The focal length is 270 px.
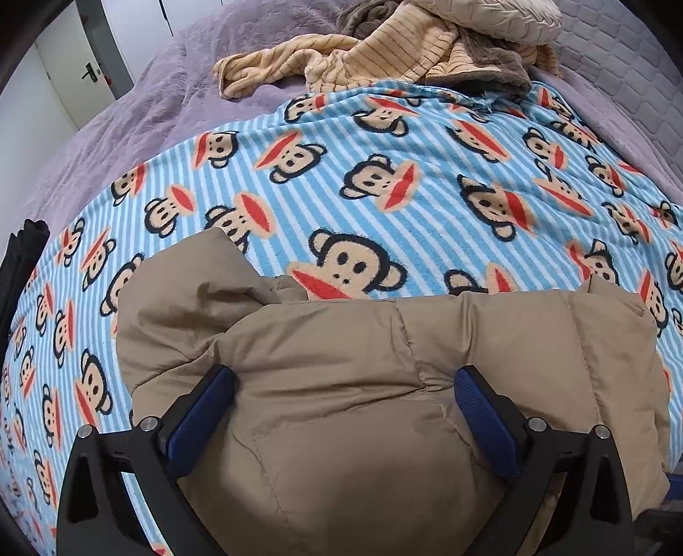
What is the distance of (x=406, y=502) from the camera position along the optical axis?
81 millimetres

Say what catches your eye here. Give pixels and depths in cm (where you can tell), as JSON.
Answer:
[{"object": "purple bed cover", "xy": [125, 125]}, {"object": "beige striped garment", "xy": [342, 60]}, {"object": "tan puffer jacket", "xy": [342, 406], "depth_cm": 10.7}, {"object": "cream cushion", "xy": [492, 17]}, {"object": "door", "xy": [74, 78]}, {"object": "blue striped monkey-print blanket", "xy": [385, 177], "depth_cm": 24.3}]

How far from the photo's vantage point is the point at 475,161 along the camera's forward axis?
0.732 feet

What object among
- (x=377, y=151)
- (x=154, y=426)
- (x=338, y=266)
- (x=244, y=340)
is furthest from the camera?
(x=377, y=151)

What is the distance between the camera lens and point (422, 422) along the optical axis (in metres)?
0.102

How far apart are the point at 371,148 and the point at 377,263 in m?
0.144

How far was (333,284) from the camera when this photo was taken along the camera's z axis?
19.5 cm

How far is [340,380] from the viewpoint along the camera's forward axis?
0.109 metres

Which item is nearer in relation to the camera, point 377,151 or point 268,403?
point 268,403

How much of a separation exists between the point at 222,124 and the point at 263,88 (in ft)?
0.352

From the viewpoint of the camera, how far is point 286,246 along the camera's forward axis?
216mm

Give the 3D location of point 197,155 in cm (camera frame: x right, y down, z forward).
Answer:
(-19.4, -16.7, 29.4)

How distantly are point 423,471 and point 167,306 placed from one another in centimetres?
14.1

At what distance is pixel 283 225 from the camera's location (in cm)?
22.8

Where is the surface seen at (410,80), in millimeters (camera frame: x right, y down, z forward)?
(114, -335, 349)

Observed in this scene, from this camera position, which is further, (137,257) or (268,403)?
(137,257)

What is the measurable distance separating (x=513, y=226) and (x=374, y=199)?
5.10 inches

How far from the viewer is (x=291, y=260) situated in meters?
0.209
